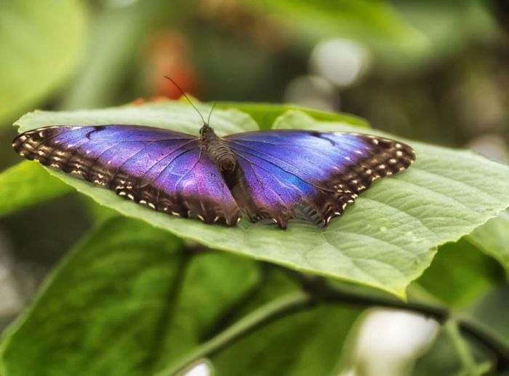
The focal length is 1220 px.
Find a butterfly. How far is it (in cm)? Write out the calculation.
Pixel: (222, 167)
Opposite edges: (15, 150), (405, 167)
Apparent size = sqrt((405 - 15)**2 + (167 - 150)**2) = 390 px
Actual size ~ 11.5 cm
Depth = focal length * actual size / apparent size = 1220 * 11.5 / 390 = 36.0 cm
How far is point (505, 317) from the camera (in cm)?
49.7
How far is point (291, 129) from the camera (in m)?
0.370
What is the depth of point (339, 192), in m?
0.348
